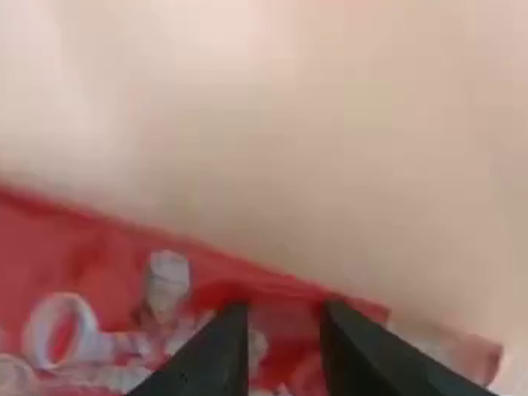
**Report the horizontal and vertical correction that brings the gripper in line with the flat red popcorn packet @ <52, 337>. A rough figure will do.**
Left 5 centimeters, down 0 centimeters.

